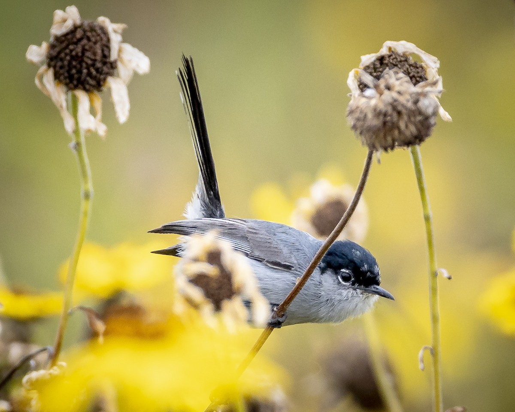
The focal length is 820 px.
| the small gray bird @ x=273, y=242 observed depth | 26 cm. |
